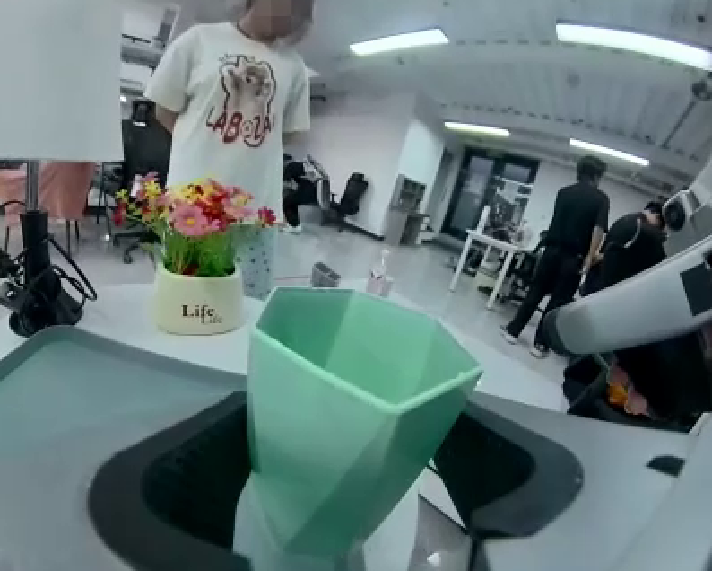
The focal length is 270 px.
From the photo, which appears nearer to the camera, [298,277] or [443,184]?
[298,277]

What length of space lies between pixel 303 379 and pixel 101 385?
10.36 inches

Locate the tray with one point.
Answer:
(38, 381)

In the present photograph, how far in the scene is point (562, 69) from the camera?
203.0cm

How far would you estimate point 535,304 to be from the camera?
209.8 centimetres

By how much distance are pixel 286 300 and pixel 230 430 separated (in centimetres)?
4.3

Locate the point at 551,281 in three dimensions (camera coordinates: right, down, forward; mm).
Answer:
(1597, -13, 1968)

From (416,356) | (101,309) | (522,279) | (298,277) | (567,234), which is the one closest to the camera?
(416,356)

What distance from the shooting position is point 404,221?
4.746 meters

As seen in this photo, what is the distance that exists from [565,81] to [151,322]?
4.110 m

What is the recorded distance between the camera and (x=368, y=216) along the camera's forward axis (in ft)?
15.718

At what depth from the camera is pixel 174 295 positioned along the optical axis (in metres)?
0.277

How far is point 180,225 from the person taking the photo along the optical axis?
0.221 m

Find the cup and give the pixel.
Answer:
[350,417]

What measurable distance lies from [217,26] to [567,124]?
490.3cm

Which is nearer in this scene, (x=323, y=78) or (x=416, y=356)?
(x=416, y=356)

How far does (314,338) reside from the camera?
0.099 m

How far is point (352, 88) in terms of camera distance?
169.64 inches

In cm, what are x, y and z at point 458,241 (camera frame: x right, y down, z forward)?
(211.1, -88.5, 536.8)
